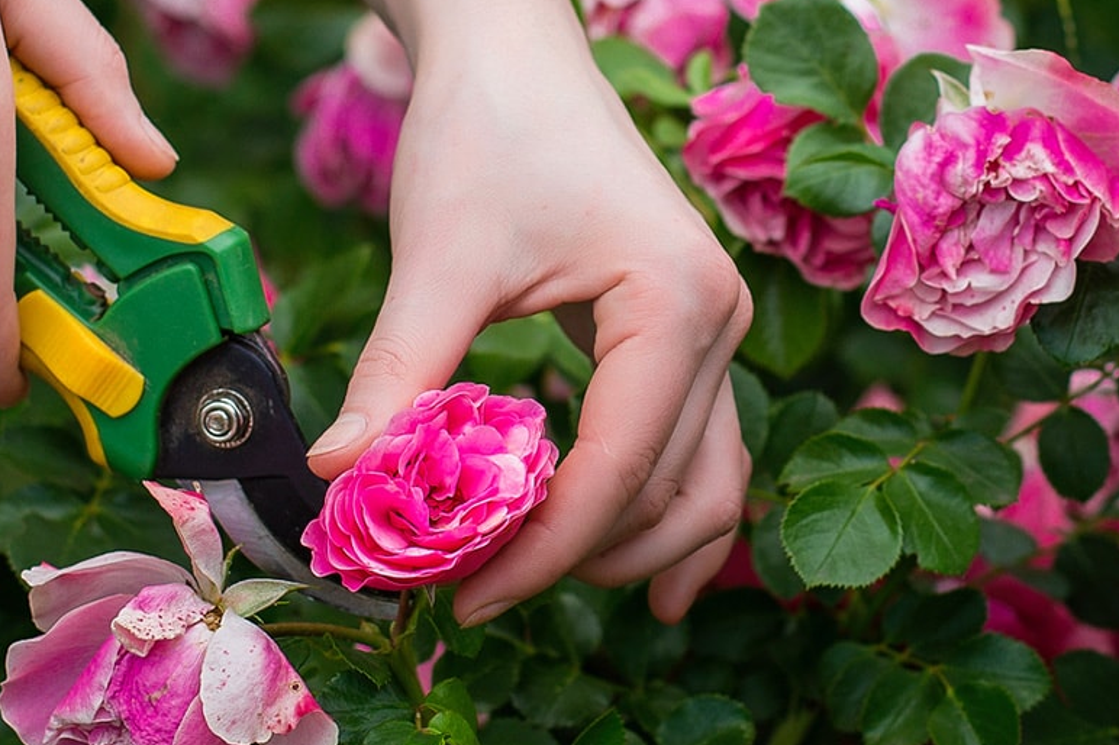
1. Point column 558, row 486 to the pruning shears at column 158, row 341, how far (centimetres)? Answer in a sentence.
The Euclidean distance from point column 558, row 486 to the pruning shears at column 158, row 341 measures 8.9 centimeters.
2. How far back from the lens is the pruning shears (centimetres)? Answer in a sentence.
The distance between the lens and the pruning shears is 51.4 centimeters.
3. From where this photo was taken, how far away is point column 112, row 174 (centimetres)? Answer in a sentence.
The photo places point column 112, row 174 at a depth of 52.0 centimeters.
4. Measure how much further back point column 822, row 122 is relative to point column 558, row 486. Measure in centimetres. Answer in a sentence.
Point column 822, row 122 is more remote from the camera than point column 558, row 486 by 7.8 centimeters.
